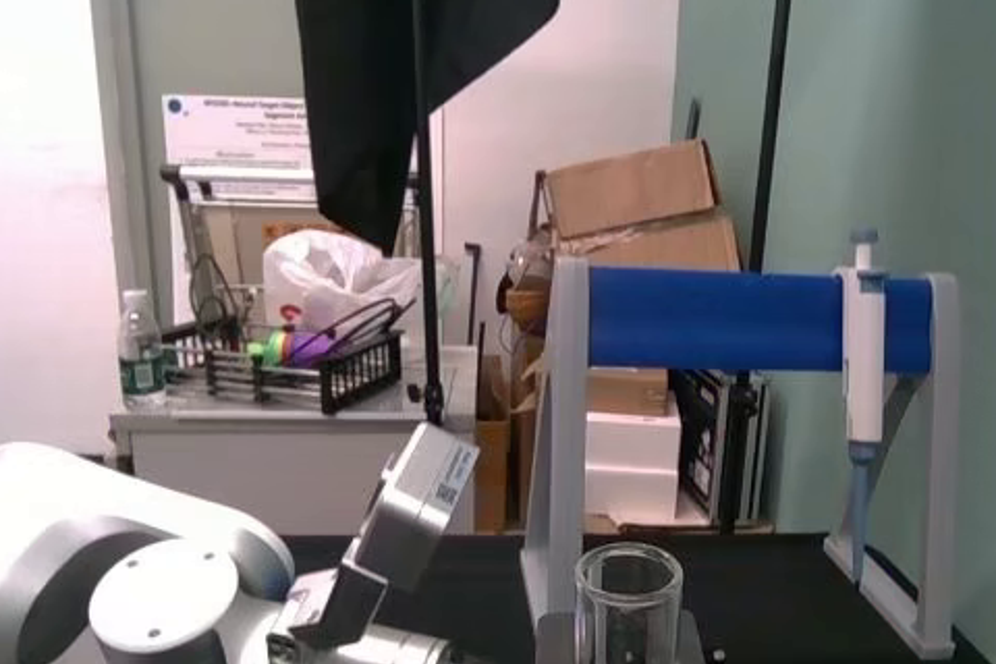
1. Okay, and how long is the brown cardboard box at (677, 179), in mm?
356mm
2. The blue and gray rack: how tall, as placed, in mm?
267mm
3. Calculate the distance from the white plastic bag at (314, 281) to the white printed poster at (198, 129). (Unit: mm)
1587mm
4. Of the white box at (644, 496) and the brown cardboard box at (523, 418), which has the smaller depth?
The white box
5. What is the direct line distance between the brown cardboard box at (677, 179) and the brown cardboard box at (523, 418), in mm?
767mm
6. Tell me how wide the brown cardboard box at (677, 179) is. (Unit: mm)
150mm
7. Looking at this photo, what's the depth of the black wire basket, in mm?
1295mm
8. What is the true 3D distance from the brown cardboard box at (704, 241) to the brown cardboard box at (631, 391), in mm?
360mm
